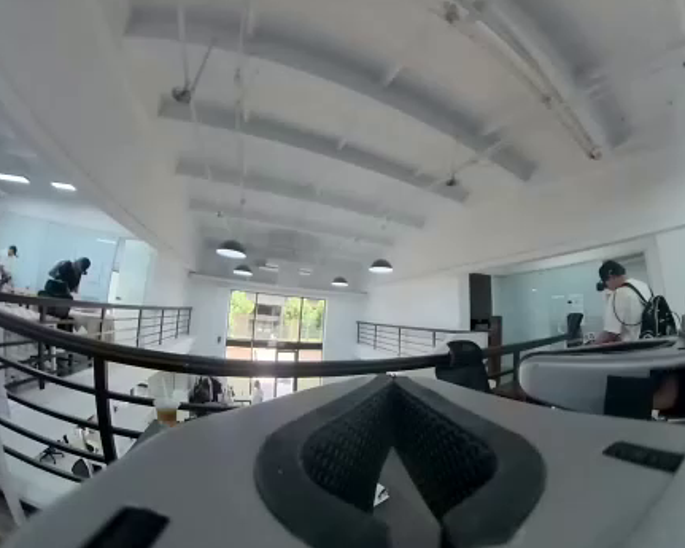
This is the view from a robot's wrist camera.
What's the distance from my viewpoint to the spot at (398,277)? about 22.2 ft
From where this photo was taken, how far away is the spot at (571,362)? about 0.3 ft
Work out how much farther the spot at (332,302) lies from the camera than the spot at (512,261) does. about 13.6 ft
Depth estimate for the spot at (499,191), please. about 13.4 ft
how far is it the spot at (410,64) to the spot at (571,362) about 10.1 ft
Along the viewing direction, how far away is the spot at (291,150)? about 12.8 ft
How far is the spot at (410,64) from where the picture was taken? about 6.6 ft
